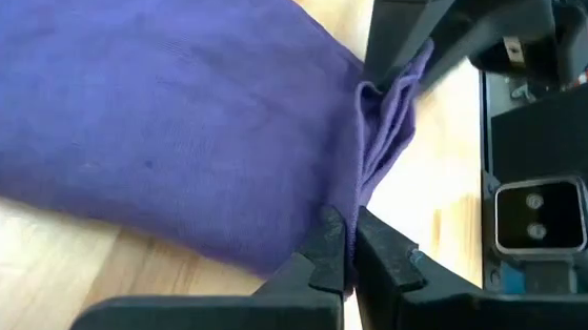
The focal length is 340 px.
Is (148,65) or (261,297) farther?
(148,65)

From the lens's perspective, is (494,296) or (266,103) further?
(266,103)

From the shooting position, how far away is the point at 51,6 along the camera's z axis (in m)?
0.103

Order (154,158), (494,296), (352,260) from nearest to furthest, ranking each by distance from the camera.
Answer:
(494,296) → (352,260) → (154,158)

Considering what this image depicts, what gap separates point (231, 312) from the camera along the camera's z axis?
0.035 m

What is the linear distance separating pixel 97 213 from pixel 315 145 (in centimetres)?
7.8

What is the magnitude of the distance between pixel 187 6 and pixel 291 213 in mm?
86

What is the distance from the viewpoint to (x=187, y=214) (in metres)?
0.109

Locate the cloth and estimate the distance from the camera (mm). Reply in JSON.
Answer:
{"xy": [160, 110], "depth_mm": 114}

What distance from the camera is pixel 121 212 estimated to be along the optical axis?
0.101 meters

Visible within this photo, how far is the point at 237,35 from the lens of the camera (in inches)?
5.41

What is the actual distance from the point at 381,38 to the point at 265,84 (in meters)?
0.049

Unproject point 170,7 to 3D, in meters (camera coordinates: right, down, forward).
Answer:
(-0.044, -0.057, 0.125)

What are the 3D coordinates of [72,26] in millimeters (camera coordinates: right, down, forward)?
(-67, -42, 105)

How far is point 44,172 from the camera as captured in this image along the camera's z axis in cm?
9.3

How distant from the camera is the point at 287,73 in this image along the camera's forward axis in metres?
0.144

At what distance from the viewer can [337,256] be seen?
70mm

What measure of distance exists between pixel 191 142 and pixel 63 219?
0.043 metres
